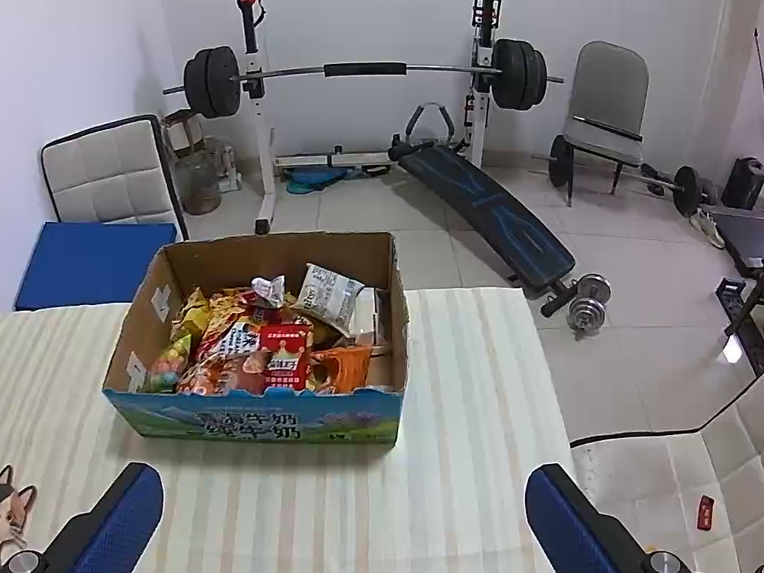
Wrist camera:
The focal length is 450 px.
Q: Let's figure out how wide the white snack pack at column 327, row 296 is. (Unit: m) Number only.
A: 0.071
